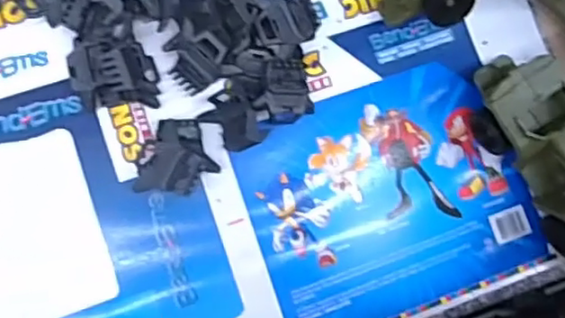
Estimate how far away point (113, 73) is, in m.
0.508
